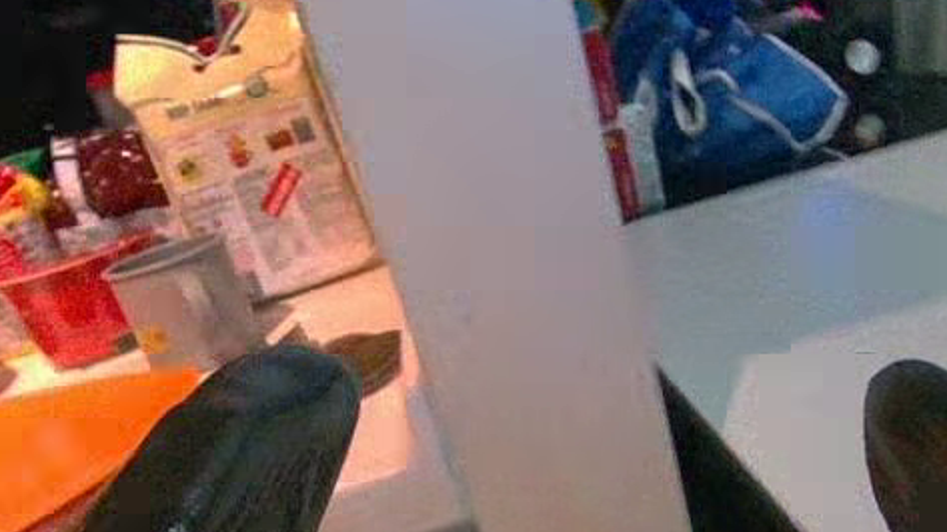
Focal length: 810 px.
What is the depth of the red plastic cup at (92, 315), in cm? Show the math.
Physical size ≈ 8.0 cm
Endpoints: (72, 258), (106, 356)
Size in the image = √((106 - 72)² + (356 - 258)²) = 104 px
Distance from the camera = focal length · physical size / size in the image = 810 · 8.0 / 104 = 62.3 cm
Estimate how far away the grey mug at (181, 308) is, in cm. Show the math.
Physical size ≈ 7.4 cm
Endpoints: (134, 331), (239, 280)
Size in the image = √((239 - 134)² + (331 - 280)²) = 117 px
Distance from the camera = focal length · physical size / size in the image = 810 · 7.4 / 117 = 51.2 cm
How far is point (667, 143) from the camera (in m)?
0.91
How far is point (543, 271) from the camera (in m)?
0.32
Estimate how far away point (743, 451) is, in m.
0.41
